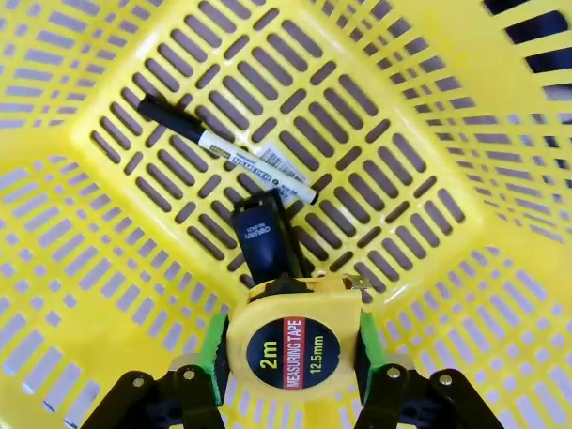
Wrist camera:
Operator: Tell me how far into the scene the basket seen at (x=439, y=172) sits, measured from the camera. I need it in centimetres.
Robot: 22.9 cm
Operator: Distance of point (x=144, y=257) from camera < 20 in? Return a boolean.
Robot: true
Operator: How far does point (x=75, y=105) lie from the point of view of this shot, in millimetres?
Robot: 201 mm
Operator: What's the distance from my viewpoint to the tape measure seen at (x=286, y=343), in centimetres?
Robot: 12.0 cm
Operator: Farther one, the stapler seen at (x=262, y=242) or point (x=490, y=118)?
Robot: the stapler seen at (x=262, y=242)
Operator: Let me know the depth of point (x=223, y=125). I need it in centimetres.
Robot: 22.6 cm
